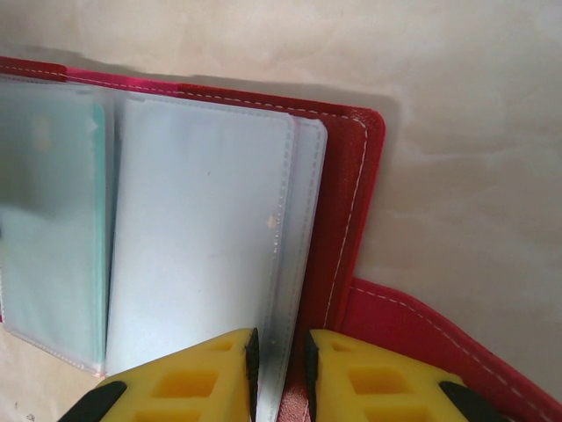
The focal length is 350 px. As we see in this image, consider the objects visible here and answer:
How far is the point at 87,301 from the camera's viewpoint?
4.46 inches

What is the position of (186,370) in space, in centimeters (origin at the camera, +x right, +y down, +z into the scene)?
(-1.9, 3.2, 7.0)

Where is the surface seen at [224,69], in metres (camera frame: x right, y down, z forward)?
(-0.016, -0.040, 0.096)

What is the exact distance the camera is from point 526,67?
0.07m

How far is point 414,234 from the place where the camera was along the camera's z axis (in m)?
0.08

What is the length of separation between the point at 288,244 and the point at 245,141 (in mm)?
28

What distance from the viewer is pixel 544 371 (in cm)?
7.6

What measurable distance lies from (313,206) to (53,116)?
0.286 feet

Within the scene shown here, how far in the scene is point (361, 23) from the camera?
82 millimetres

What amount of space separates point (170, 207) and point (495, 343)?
0.290 feet

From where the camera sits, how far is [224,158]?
88 mm

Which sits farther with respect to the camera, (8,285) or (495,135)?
(8,285)

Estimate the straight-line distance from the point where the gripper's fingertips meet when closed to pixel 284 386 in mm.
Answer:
13

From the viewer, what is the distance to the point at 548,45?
70mm

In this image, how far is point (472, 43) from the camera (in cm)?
7.4

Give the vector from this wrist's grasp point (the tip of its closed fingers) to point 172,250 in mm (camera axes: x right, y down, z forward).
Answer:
(-32, -25, 5)

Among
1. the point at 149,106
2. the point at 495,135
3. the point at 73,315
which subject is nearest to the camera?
the point at 495,135

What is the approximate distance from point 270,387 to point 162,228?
54 millimetres

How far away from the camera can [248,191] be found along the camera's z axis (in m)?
0.09

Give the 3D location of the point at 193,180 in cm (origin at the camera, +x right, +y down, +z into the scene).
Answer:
(-2.3, -0.9, 9.3)

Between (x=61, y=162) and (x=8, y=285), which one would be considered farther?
(x=8, y=285)

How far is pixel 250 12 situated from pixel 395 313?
8.6 cm

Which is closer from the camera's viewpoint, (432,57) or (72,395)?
(432,57)

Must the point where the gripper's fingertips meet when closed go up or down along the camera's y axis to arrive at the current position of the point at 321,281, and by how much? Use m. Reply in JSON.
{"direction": "up", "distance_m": 0.018}

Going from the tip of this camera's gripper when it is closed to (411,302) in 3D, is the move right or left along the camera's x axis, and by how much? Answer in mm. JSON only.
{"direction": "right", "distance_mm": 31}

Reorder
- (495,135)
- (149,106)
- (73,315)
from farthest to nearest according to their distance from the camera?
(73,315), (149,106), (495,135)

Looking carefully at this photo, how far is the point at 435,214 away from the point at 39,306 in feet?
0.44
